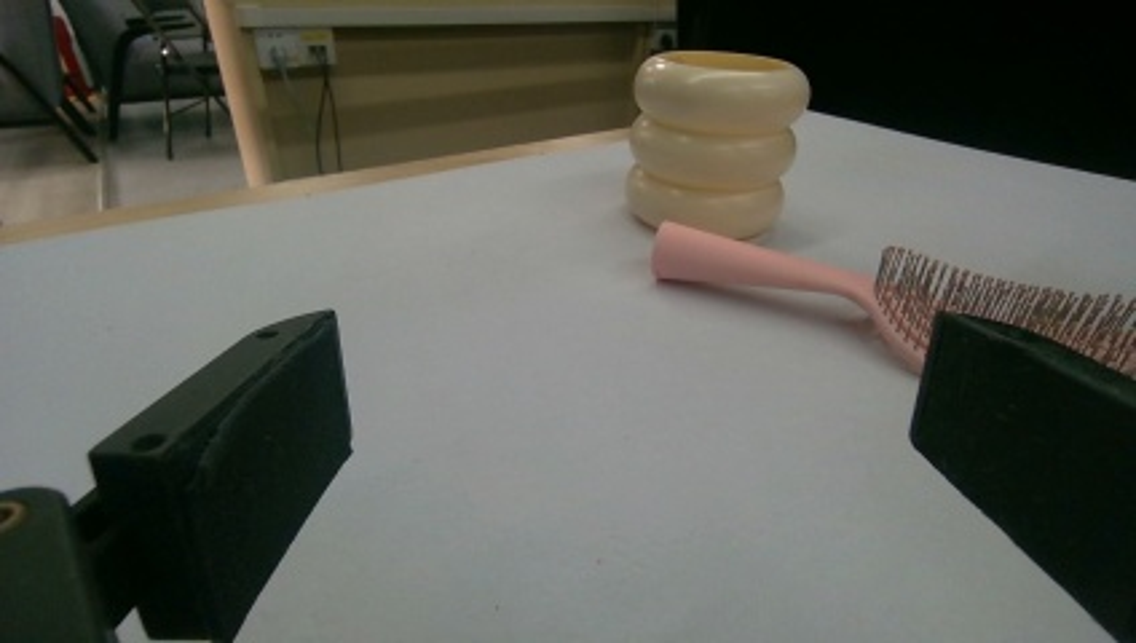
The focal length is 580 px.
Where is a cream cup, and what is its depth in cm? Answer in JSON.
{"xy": [719, 143], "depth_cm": 32.6}
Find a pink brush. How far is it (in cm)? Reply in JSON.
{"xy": [856, 288], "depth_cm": 27.3}
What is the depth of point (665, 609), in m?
0.15
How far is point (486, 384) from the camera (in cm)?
23.6
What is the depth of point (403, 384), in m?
0.23
